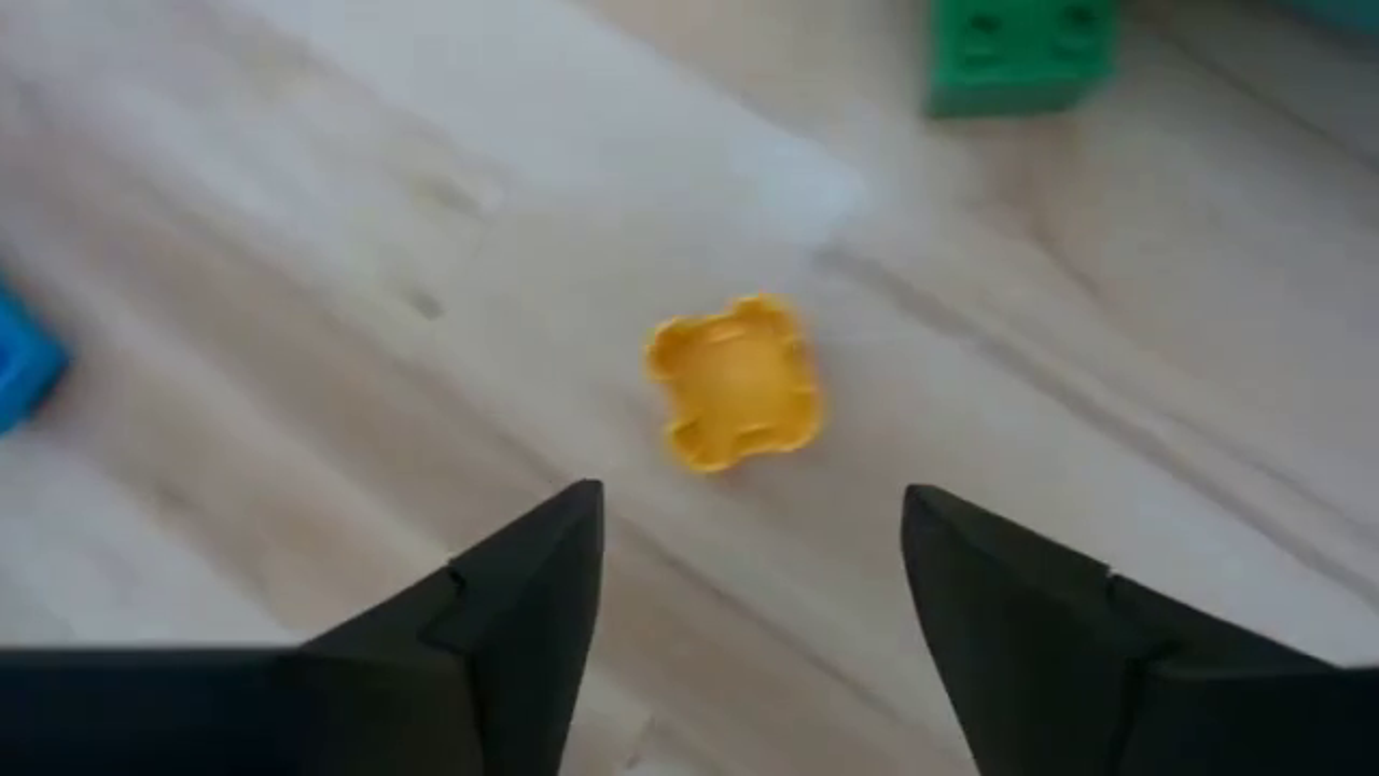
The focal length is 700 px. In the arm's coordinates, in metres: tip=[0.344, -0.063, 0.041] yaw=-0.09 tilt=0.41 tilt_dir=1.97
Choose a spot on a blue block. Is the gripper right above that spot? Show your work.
Blue block: pixel (31, 352)
Where the gripper would land: (782, 471)
Offset right in the picture ≈ -0.197 m
Offset up in the picture ≈ 0.028 m
Picture right, in the arm's axes = (cos(yaw), sin(yaw)) = (cos(-0.09), sin(-0.09)) = (0.996, -0.090)
Picture up, in the arm's axes = (-sin(yaw), cos(yaw)) = (0.090, 0.996)
Move = offset right × picture right + offset up × picture up = -0.197 × (0.996, -0.090) + 0.028 × (0.090, 0.996) = (-0.194, 0.046) m
Goal = tip + move = (0.344, -0.063) + (-0.194, 0.046) = (0.150, -0.017) m
Length of the move = √((-0.194)² + 0.046²) = 0.199 m
Lined up (within 0.02 m)? 0.199 ≥ 0.02, so no
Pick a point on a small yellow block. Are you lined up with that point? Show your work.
Small yellow block: pixel (729, 365)
Where the gripper would land: (782, 471)
Offset right in the picture ≈ -0.009 m
Offset up in the picture ≈ 0.024 m
Picture right, in the arm's axes = (cos(yaw), sin(yaw)) = (cos(-0.09), sin(-0.09)) = (0.996, -0.090)
Picture up, in the arm's axes = (-sin(yaw), cos(yaw)) = (0.090, 0.996)
Move = offset right × picture right + offset up × picture up = -0.009 × (0.996, -0.090) + 0.024 × (0.090, 0.996) = (-0.007, 0.025) m
Goal = tip + move = (0.344, -0.063) + (-0.007, 0.025) = (0.337, -0.038) m
Length of the move = √((-0.007)² + 0.025²) = 0.026 m
Lined up (within 0.02 m)? 0.026 ≥ 0.02, so no
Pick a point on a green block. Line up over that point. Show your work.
Green block: pixel (1022, 52)
Where the gripper would land: (782, 471)
Offset right in the picture ≈ 0.048 m
Offset up in the picture ≈ 0.083 m
Picture right, in the arm's axes = (cos(yaw), sin(yaw)) = (cos(-0.09), sin(-0.09)) = (0.996, -0.090)
Picture up, in the arm's axes = (-sin(yaw), cos(yaw)) = (0.090, 0.996)
Move = offset right × picture right + offset up × picture up = 0.048 × (0.996, -0.090) + 0.083 × (0.090, 0.996) = (0.055, 0.078) m
Goal = tip + move = (0.344, -0.063) + (0.055, 0.078) = (0.399, 0.015) m
Length of the move = √(0.055² + 0.078²) = 0.095 m
Already lined up (within 0.02 m)? 0.095 ≥ 0.02, so no
